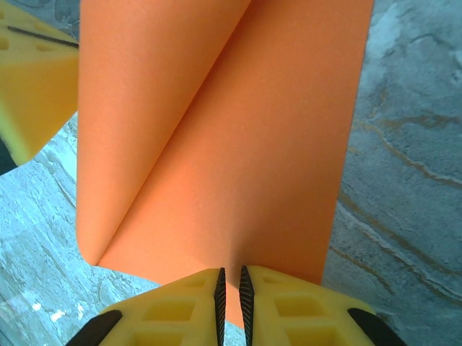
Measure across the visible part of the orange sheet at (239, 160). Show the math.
Physical size: about 7.7 cm
Opposite edges: (78, 157), (342, 163)
Size in pixels = sqrt((342 - 78)^2 + (163 - 157)^2) = 264 px
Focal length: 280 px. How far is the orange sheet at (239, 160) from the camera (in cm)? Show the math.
Distance from the camera = focal length * physical size / size in pixels = 280 * 7.7 / 264 = 8.2 cm
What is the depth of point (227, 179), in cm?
8.6
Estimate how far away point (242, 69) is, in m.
0.07
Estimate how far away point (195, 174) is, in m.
0.09
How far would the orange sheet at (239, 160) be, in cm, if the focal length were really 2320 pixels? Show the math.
Distance from the camera = focal length * physical size / size in pixels = 2320 * 7.7 / 264 = 67.7 cm
